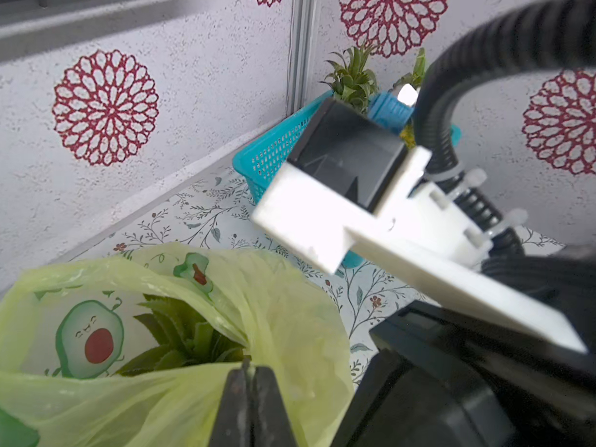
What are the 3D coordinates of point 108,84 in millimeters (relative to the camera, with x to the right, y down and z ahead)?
(-271, -186, 424)

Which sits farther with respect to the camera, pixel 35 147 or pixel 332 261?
pixel 35 147

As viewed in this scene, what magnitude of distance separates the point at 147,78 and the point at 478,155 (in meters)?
0.608

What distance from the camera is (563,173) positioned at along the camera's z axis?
0.598 m

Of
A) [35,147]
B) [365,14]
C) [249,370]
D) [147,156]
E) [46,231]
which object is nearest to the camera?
[249,370]

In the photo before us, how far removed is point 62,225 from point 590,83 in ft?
2.645

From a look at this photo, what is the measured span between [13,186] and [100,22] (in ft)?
0.756

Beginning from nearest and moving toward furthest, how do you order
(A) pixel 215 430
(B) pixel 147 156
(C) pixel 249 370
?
(A) pixel 215 430 < (C) pixel 249 370 < (B) pixel 147 156

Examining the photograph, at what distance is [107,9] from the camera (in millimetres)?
383

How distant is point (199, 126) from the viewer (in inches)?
23.87

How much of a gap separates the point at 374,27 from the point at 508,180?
1.216ft

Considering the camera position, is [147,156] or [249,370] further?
[147,156]

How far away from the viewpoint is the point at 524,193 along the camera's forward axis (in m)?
0.648

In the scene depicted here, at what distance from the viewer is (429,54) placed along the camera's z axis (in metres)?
0.612

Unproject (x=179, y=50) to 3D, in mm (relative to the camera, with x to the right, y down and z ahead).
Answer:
(-194, -264, 494)

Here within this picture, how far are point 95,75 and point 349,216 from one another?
18.29 inches

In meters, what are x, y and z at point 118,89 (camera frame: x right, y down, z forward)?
(-0.266, -0.186, 0.441)

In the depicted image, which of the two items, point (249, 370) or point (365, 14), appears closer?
point (249, 370)

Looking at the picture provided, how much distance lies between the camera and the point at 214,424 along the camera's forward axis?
73mm

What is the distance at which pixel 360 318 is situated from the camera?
45.0 cm

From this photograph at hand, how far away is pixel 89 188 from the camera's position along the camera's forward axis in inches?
18.55

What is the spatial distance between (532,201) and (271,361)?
64.1 cm

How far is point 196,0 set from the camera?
48.0 cm
